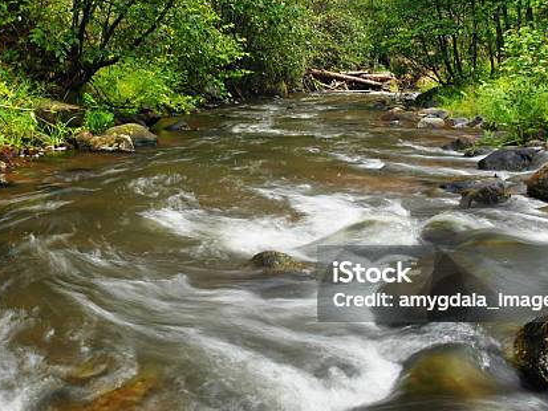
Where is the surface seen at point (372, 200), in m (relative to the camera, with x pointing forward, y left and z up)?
(6.74, -1.16, 0.06)

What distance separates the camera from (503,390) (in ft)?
9.48

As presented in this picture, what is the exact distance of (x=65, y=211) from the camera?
6.18 m

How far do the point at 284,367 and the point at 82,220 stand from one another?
11.2 feet

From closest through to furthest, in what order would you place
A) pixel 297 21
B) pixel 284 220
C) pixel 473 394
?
pixel 473 394 → pixel 284 220 → pixel 297 21

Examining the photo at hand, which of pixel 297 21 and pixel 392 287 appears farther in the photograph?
pixel 297 21

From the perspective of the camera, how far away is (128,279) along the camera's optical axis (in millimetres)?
4453

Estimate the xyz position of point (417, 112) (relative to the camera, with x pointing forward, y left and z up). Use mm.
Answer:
(15707, -3961, 2599)

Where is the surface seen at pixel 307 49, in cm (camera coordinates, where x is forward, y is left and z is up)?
(2255, -133, 629)

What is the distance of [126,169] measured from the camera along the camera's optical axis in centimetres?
850

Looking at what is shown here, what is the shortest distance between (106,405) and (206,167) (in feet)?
20.4

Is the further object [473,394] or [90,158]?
[90,158]

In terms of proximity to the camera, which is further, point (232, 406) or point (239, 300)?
point (239, 300)

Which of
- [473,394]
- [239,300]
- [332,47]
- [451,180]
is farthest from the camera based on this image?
[332,47]

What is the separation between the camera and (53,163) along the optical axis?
8.60 m

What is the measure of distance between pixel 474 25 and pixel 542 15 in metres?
3.45

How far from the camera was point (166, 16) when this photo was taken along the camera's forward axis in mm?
10863

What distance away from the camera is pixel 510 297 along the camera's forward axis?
3.87m

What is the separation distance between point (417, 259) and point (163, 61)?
388 inches

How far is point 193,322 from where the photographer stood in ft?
12.6

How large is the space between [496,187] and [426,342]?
11.5 feet

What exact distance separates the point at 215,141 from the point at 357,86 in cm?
1967

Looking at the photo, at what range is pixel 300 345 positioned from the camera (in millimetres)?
3577
